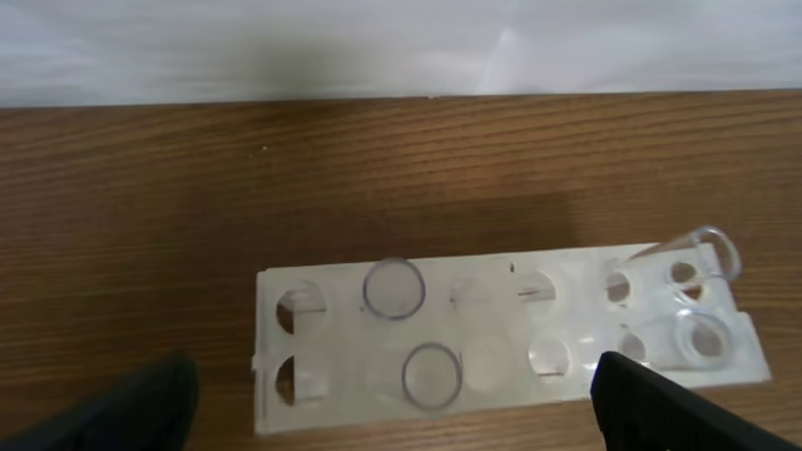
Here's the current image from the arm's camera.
Only counting the approach direction, the white rack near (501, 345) is forward of the fingertip plane by 4.4 centimetres.
Relative to the gripper, the white rack is on the right.
